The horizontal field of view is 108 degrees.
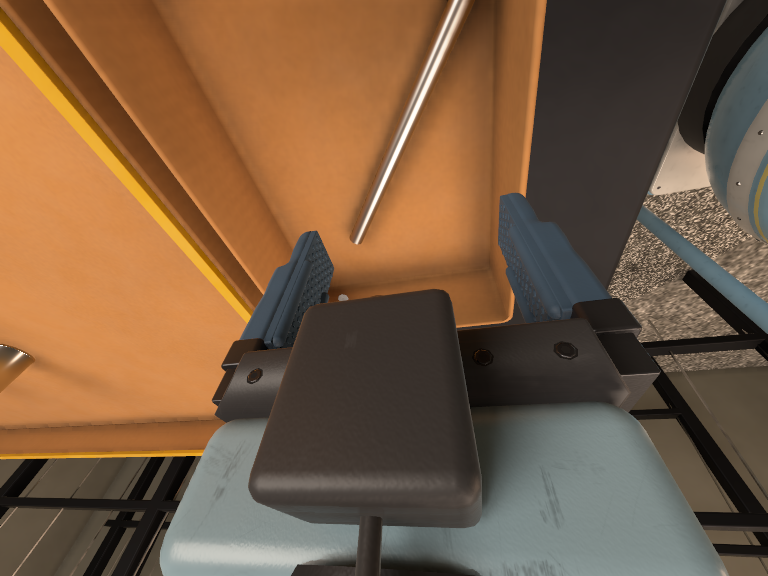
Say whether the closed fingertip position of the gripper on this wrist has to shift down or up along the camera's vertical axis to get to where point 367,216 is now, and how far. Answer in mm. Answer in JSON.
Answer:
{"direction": "up", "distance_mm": 45}

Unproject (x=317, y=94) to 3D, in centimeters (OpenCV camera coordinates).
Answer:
(-5.5, -16.0, 23.3)

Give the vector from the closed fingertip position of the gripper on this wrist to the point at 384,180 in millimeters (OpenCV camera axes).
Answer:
(-12, -72, 109)

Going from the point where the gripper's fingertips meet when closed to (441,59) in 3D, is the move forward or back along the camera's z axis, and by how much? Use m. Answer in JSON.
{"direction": "forward", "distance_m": 0.047}

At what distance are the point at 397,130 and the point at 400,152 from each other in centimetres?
1.7

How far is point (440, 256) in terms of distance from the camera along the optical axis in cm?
34.1

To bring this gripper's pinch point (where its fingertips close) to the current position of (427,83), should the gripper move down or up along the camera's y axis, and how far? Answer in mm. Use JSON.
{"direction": "up", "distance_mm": 125}

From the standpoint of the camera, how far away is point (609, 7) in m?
0.193

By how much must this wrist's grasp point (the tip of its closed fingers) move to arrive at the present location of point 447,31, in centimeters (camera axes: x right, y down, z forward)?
(3.0, -14.5, 3.6)

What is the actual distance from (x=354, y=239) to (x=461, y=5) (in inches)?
7.90

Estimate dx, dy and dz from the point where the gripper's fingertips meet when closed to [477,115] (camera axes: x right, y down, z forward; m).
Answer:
(0.066, -0.116, 0.082)

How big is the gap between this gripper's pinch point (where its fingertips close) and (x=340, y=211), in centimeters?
17.2

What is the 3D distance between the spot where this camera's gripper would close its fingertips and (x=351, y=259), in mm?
204

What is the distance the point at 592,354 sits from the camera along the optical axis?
0.061 meters

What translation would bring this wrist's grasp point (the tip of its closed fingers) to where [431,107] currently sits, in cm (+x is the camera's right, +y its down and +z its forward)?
(2.7, -12.2, 8.0)

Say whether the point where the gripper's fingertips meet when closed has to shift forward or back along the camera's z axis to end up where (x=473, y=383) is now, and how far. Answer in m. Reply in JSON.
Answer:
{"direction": "back", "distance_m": 0.093}

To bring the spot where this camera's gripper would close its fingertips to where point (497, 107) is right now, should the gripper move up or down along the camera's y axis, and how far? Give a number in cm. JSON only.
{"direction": "up", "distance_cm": 11.1}

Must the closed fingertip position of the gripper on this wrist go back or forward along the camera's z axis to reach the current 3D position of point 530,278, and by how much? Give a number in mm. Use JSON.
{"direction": "back", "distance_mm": 57}

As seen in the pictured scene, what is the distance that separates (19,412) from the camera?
0.797m
